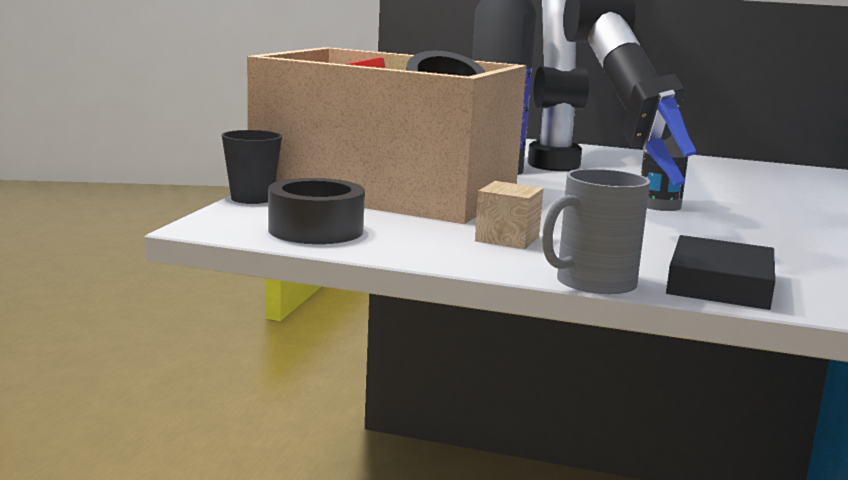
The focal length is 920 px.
range to the roll of tape at [316, 212] - 37.8 inches
depth of the cube at [508, 214] - 38.9 inches
estimated depth of the box at [722, 272] - 33.5 inches
the cup at [251, 163] grip opening - 2.4 inches
